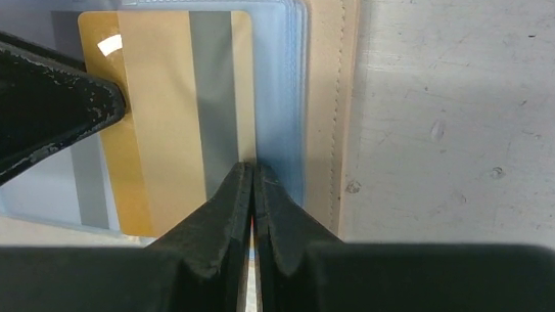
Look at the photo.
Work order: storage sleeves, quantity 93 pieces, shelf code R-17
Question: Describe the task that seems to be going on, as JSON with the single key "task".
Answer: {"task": "handling a flat, striped rectangular item with a gripper"}

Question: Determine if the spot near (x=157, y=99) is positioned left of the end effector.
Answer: yes

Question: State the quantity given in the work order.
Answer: 93 pieces

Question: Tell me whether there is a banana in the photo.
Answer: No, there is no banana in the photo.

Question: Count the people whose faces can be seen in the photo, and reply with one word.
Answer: Zero

